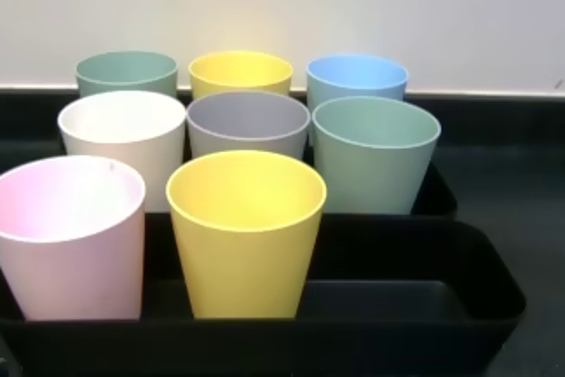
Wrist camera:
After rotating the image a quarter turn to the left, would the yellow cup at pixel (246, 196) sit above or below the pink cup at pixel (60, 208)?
Above.
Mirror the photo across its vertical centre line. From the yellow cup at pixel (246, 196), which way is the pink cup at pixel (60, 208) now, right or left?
Right.
